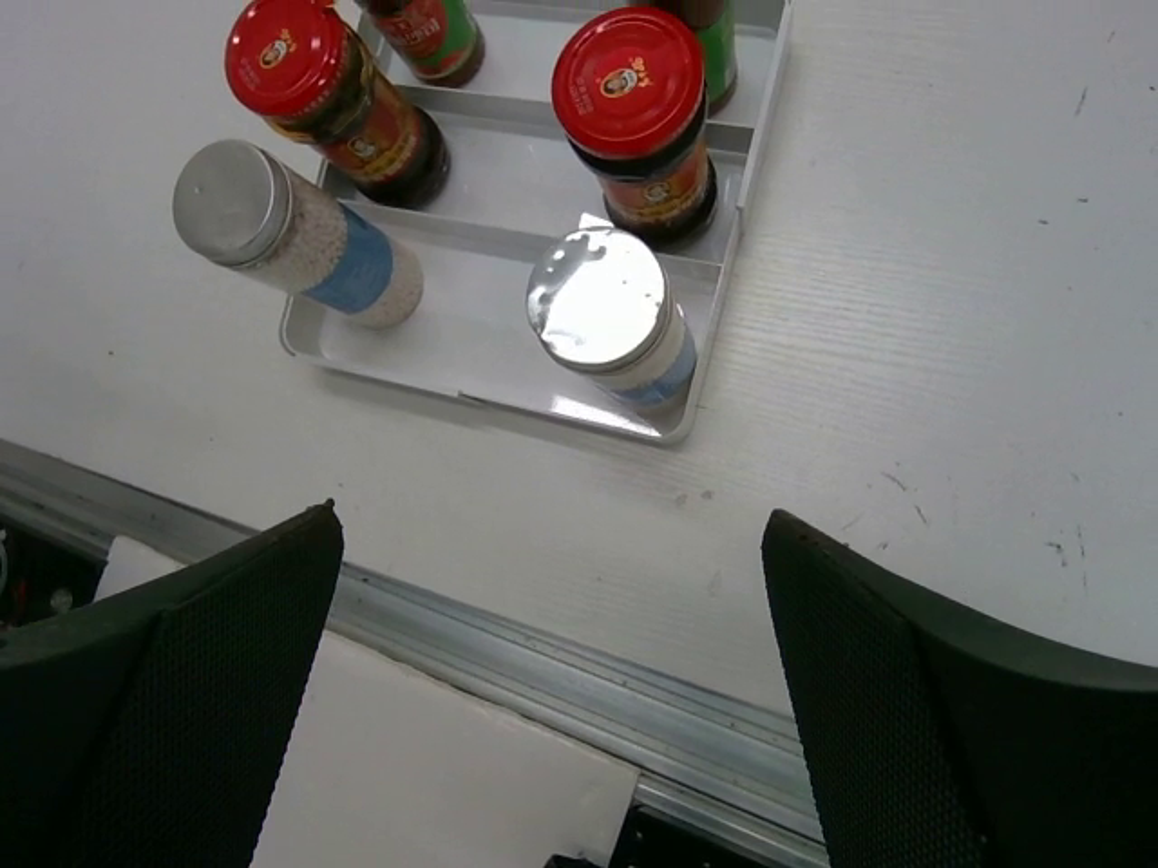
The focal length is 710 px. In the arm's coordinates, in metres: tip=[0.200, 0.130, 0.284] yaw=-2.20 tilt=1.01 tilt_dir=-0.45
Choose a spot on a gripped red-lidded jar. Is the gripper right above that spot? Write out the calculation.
Gripped red-lidded jar: at (628, 98)
Spot straight below the gripper: (695, 521)
Gap right in the picture ≈ -0.011 m
Gap up in the picture ≈ 0.176 m
Picture right, in the arm's axes = (cos(yaw), sin(yaw)) = (cos(-2.20), sin(-2.20)) = (-0.589, -0.808)
Picture up, in the arm's axes = (-sin(yaw), cos(yaw)) = (0.808, -0.589)
Move = gap right × picture right + gap up × picture up = -0.011 × (-0.589, -0.808) + 0.176 × (0.808, -0.589) = (0.149, -0.095) m
Target = tip + move = (0.200, 0.130) + (0.149, -0.095) = (0.349, 0.035) m
Length of the move = √(0.149² + (-0.095)²) = 0.177 m
Lined up (within 0.02 m)? 0.177 ≥ 0.02, so no
